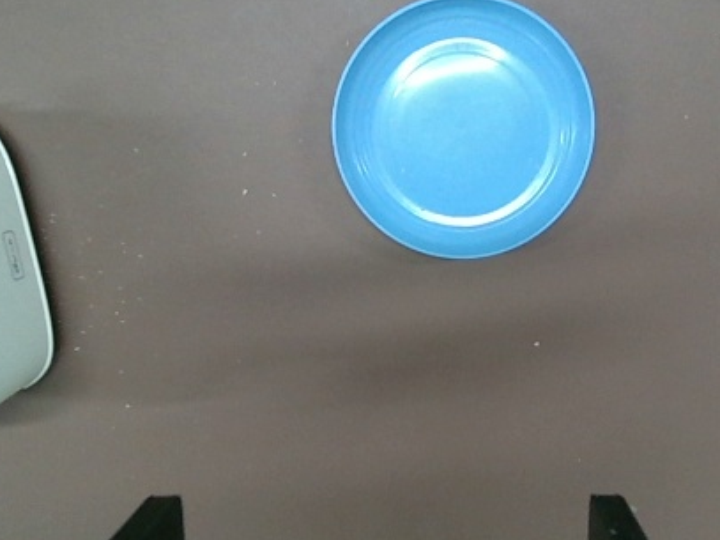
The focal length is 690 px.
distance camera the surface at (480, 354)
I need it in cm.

57.3 cm.

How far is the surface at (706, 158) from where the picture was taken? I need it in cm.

51.8 cm.

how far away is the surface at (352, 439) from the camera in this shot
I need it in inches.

23.6 in.

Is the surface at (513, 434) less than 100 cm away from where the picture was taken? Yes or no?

Yes.

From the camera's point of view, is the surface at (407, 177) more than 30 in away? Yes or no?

No.

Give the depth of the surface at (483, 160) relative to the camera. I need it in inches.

20.7 in.

